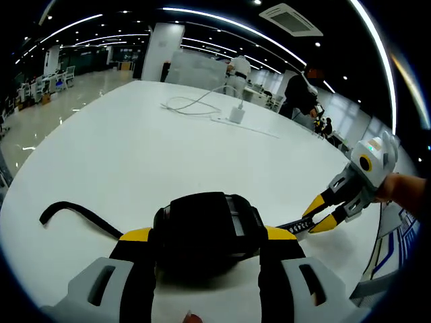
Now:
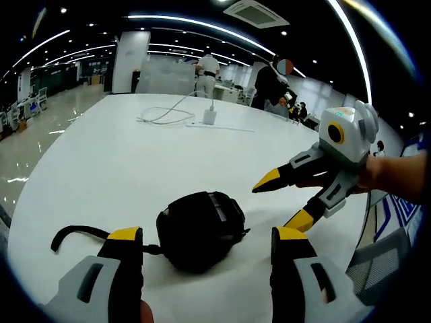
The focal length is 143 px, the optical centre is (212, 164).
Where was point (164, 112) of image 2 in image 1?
[190, 102]
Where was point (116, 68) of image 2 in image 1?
[147, 58]
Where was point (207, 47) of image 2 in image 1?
[241, 49]
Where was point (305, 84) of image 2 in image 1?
[333, 100]
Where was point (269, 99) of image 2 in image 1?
[299, 109]
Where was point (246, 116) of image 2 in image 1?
[273, 121]
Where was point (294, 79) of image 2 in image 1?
[323, 93]
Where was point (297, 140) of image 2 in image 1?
[320, 156]
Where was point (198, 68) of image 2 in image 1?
[229, 68]
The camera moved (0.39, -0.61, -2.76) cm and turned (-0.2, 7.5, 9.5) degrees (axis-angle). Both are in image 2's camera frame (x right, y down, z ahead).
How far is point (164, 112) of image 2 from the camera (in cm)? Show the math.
In image 1: (190, 102)
Lens distortion: too large to triangulate
Depth by eye ≈ 55.8 cm
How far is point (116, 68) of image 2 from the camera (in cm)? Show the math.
In image 1: (147, 58)
Lens distortion: too large to triangulate
Depth by eye ≈ 301.5 cm
